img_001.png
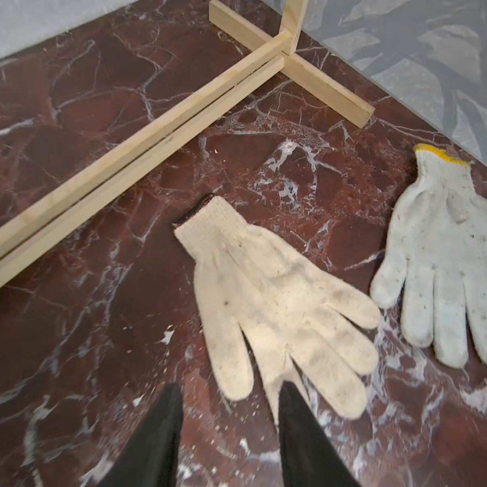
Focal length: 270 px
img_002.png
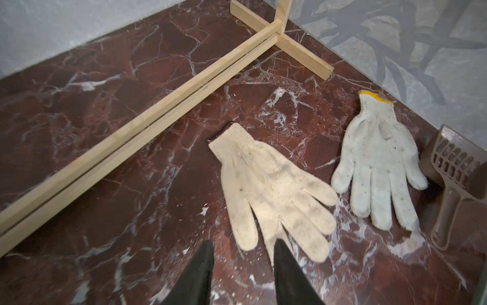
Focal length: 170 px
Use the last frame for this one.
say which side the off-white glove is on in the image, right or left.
Right.

